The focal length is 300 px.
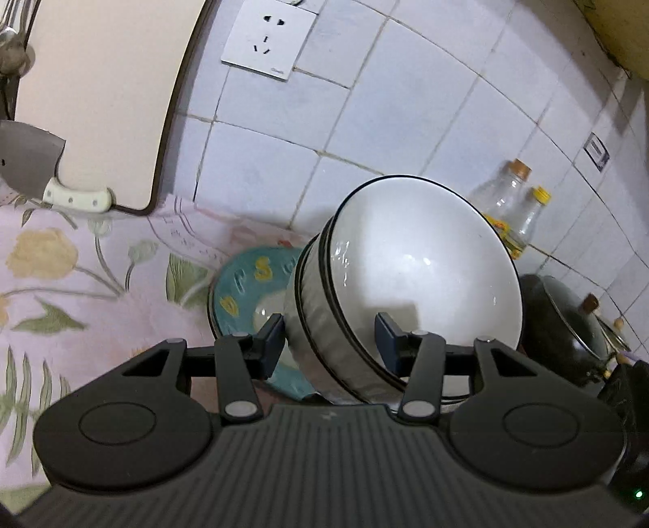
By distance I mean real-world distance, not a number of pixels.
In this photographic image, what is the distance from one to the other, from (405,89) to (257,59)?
188mm

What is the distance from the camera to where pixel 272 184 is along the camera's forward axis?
407 mm

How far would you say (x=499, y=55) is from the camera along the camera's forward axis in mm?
309

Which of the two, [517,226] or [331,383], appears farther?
[517,226]

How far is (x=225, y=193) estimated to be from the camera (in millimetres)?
404

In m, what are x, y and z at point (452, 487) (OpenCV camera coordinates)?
(0.020, 0.038, 0.035)

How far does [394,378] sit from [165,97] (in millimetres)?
340

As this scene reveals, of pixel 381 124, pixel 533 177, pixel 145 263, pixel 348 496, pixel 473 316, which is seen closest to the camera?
pixel 348 496

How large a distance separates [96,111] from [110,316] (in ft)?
0.779

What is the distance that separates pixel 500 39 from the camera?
0.291 m

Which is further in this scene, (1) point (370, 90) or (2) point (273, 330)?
(1) point (370, 90)

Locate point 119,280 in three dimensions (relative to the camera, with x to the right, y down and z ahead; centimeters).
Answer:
(-21.1, 2.9, 25.6)

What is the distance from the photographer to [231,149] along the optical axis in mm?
365

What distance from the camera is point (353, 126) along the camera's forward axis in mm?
369

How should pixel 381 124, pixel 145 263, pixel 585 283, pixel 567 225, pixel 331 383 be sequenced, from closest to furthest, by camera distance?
1. pixel 331 383
2. pixel 145 263
3. pixel 381 124
4. pixel 567 225
5. pixel 585 283

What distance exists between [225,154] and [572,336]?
64.6cm

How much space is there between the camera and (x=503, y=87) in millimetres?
340

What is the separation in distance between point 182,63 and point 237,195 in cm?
20.2

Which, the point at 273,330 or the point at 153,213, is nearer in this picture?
the point at 273,330

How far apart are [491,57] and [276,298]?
42.2 cm

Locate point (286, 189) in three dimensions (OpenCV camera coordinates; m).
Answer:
(-0.056, -0.087, 0.415)

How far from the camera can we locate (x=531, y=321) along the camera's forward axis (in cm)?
49.4

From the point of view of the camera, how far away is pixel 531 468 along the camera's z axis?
34mm
